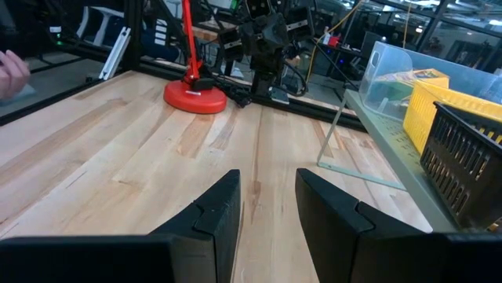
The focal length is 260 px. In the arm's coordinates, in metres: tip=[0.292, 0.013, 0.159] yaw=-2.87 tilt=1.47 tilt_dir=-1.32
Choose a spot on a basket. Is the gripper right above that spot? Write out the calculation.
Basket: at (460, 160)
Spot straight below the gripper: below the image
Gap right in the image: about 0.130 m
Gap up in the image: about 0.054 m
Image right, in the arm's axes = (cos(yaw), sin(yaw)) = (cos(-2.87), sin(-2.87)) = (-0.963, -0.268)
Image up, in the arm's axes = (-sin(yaw), cos(yaw)) = (0.268, -0.963)
Move = gap right * image right + gap up * image up = 0.130 * (-0.963, -0.268) + 0.054 * (0.268, -0.963) = (-0.111, -0.087) m
New position = tip + move = (0.292, 0.013) + (-0.111, -0.087) = (0.181, -0.074) m
Distance to move = sqrt((-0.111)^2 + (-0.087)^2) = 0.141 m
Lined up (within 0.02 m)? 0.141 >= 0.02, so no
